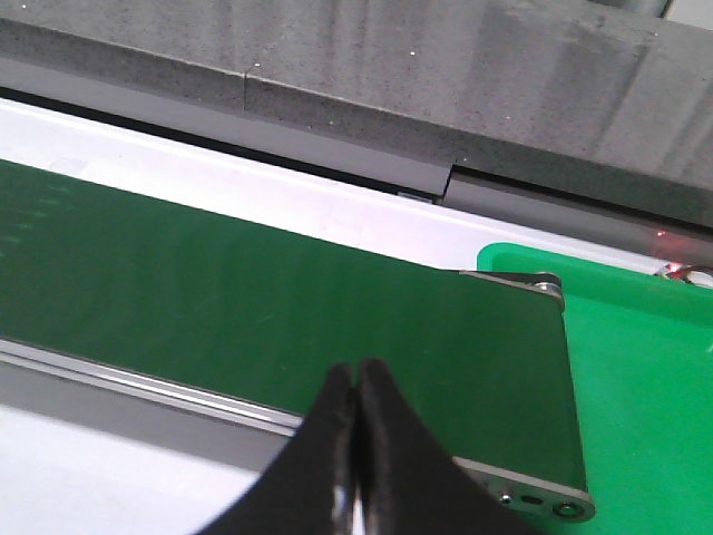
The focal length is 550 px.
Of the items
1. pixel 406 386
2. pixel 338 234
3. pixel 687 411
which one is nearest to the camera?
pixel 406 386

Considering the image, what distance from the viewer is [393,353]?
1.108 ft

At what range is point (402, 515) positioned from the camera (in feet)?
0.21

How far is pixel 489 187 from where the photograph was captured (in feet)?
1.87

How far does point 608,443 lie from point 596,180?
250mm

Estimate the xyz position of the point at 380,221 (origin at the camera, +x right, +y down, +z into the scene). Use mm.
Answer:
(28, -33, 546)

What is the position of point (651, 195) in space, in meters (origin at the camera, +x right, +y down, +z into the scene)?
(0.284, -0.056, 0.527)

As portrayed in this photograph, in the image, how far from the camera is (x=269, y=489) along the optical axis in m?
0.07

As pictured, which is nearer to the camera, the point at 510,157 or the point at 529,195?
the point at 510,157

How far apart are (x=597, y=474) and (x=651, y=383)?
0.11m

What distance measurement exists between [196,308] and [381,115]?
0.921ft

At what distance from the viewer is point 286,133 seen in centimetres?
56.6

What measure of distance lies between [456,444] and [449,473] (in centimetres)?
24.0

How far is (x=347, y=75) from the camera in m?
0.57

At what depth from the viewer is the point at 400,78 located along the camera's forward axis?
58.6 cm

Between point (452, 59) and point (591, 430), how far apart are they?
1.456 feet

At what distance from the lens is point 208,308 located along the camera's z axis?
341 millimetres

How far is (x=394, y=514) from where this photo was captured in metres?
0.06

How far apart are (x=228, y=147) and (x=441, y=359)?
1.193 ft

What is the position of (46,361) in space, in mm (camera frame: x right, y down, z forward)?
(-167, 58, 302)

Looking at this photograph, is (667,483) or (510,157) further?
(510,157)

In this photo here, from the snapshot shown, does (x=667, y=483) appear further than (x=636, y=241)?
No

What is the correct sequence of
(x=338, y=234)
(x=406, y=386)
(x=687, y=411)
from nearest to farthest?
(x=406, y=386)
(x=687, y=411)
(x=338, y=234)
